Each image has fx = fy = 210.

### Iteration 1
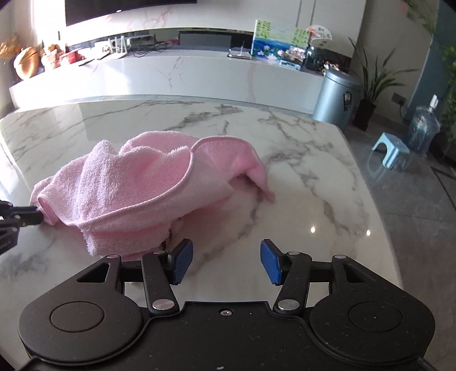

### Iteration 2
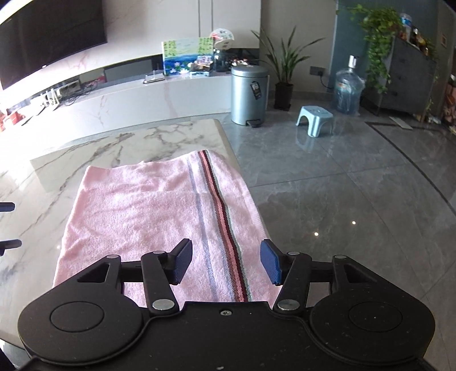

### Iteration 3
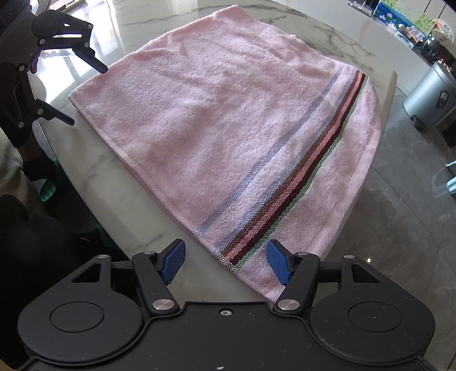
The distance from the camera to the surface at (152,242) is 20 centimetres.
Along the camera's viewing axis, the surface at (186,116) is 24 centimetres out.
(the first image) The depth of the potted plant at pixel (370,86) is 113 centimetres.
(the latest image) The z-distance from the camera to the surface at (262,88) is 27 centimetres.
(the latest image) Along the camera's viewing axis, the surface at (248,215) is 21 centimetres out.
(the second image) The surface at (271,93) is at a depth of 166 centimetres.
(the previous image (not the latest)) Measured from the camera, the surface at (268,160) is 115 centimetres away.
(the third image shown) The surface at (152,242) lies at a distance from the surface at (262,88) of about 24 centimetres.
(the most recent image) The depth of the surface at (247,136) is 24 centimetres.
